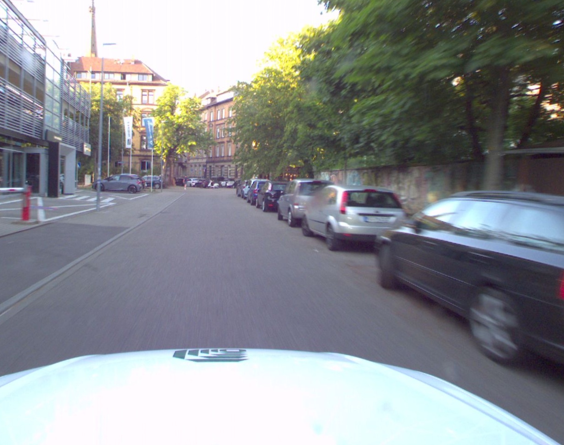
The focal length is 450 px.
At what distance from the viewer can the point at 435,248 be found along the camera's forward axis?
5.39 metres

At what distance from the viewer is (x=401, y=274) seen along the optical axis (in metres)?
6.47

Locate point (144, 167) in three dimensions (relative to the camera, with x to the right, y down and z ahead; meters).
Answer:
(-23.12, -9.03, 71.13)

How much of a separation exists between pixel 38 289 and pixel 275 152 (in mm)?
26613

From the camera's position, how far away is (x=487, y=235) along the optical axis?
475 cm

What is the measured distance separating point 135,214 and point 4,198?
7226 millimetres

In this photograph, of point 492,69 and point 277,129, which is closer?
point 492,69

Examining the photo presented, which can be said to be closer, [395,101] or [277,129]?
[395,101]

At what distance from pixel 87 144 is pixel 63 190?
422 inches

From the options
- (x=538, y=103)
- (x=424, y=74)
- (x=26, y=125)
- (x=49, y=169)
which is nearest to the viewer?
(x=424, y=74)

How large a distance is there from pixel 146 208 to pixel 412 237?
1809 centimetres

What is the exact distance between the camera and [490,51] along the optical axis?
25.6 ft

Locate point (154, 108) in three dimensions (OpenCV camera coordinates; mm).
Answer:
(-16748, -14553, 54790)

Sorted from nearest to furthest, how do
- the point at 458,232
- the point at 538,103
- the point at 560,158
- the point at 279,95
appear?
the point at 458,232 < the point at 560,158 < the point at 538,103 < the point at 279,95

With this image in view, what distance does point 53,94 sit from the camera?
24546 millimetres

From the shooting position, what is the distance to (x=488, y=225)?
15.5 feet

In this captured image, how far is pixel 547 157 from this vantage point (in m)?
10.8

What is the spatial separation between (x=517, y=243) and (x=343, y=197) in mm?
5958

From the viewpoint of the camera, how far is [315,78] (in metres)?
15.4

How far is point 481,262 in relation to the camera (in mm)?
4537

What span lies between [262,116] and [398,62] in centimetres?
2381

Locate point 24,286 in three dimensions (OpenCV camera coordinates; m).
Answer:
(-3.62, 0.90, 5.85)
